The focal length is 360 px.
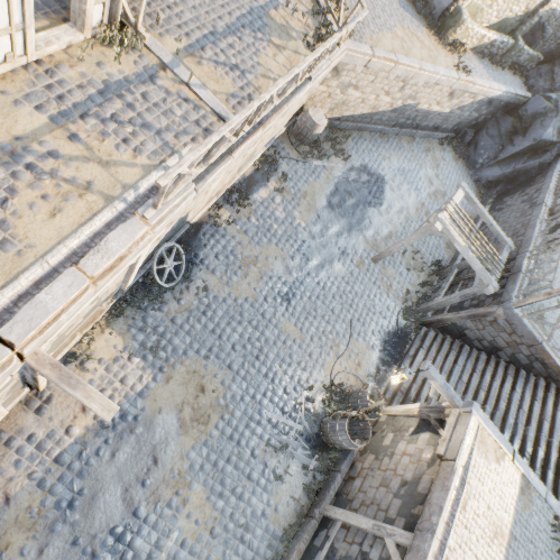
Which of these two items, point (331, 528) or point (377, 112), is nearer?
point (331, 528)

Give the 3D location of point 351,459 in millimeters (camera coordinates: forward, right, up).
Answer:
(10179, 2019, -5173)

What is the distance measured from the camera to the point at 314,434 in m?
10.3

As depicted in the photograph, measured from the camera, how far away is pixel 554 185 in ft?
62.7

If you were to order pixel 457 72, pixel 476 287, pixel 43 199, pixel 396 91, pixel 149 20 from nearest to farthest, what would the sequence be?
1. pixel 43 199
2. pixel 149 20
3. pixel 476 287
4. pixel 396 91
5. pixel 457 72

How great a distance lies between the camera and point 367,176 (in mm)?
16865

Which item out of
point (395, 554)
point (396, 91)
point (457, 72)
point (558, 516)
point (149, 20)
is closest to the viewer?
point (395, 554)

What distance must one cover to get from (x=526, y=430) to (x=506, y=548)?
14.8 ft

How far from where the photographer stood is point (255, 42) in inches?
405

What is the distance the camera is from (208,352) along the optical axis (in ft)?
31.1

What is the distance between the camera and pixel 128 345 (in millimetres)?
8438

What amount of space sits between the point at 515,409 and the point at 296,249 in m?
8.85

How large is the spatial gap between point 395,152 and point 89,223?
16896mm

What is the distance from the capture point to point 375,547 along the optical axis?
25.1ft

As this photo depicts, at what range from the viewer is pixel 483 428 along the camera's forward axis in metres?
9.22

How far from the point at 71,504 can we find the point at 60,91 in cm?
795

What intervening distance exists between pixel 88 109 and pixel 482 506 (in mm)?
11652

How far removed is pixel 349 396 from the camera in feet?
35.7

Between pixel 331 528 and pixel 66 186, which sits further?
pixel 331 528

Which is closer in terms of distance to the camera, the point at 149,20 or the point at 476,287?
the point at 149,20

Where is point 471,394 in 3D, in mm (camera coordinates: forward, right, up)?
(12462, 6395, -3905)

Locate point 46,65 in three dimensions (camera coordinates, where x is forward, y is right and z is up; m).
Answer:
(6.49, -4.29, 3.90)

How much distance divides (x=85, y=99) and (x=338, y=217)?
9.98 meters
